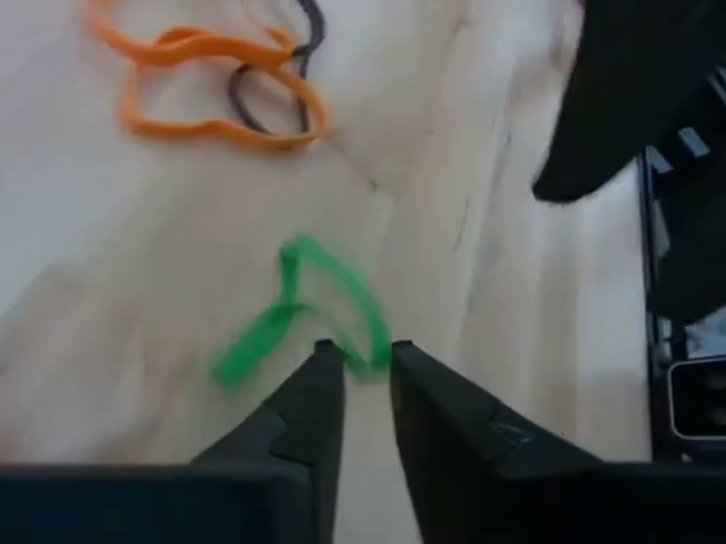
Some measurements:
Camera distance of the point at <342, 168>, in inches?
7.3 inches
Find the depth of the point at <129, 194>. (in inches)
5.1 inches
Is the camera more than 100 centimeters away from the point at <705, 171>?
No
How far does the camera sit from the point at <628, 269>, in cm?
31.4 centimeters
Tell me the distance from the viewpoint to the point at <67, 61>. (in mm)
131 millimeters
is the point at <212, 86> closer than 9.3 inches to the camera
Yes
